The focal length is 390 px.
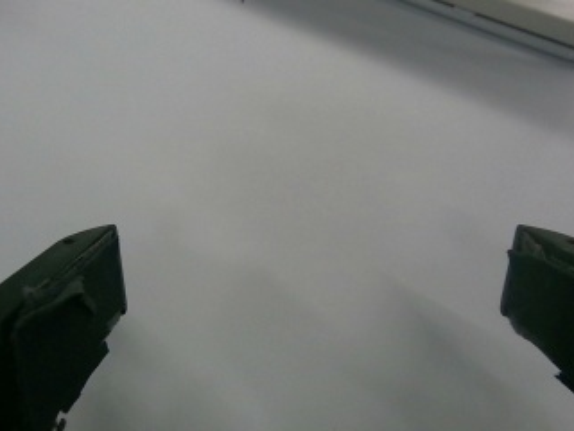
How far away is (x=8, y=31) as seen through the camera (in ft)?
0.652

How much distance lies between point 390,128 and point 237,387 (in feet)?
0.363

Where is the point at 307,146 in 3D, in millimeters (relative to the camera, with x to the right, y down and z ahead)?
(8, -27, 154)

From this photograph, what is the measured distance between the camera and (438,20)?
0.613 feet

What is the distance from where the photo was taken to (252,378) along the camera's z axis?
0.373 feet

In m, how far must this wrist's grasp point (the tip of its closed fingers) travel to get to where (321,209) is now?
0.031

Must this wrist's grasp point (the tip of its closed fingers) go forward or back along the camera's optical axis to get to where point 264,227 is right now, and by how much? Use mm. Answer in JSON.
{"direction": "forward", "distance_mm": 26}

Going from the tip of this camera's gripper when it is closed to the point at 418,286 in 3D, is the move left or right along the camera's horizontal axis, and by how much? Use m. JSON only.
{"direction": "right", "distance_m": 0.036}

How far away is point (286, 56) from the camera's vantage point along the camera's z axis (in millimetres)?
180

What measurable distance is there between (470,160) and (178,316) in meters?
0.119

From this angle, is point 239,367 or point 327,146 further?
point 327,146

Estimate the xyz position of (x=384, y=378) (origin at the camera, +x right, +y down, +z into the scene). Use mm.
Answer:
(28, 47, 113)

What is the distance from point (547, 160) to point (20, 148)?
0.210m

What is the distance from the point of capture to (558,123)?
0.508 feet

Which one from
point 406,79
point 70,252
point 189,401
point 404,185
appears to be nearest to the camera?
point 70,252

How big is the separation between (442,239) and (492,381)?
4.5 cm

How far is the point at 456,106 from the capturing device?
161 mm

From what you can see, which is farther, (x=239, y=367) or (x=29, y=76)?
(x=29, y=76)

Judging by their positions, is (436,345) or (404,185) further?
(404,185)

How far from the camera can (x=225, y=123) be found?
162 millimetres

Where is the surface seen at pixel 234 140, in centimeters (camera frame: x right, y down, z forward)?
(-2.2, -3.0, 15.7)

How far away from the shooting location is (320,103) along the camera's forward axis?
6.49 inches

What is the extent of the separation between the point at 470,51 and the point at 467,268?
106mm

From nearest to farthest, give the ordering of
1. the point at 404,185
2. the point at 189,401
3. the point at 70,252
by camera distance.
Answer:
the point at 70,252
the point at 189,401
the point at 404,185

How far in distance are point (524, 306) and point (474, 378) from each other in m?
0.040

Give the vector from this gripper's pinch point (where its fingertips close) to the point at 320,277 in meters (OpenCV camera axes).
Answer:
(0.005, 0.012, 0.016)

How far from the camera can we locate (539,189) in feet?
0.462
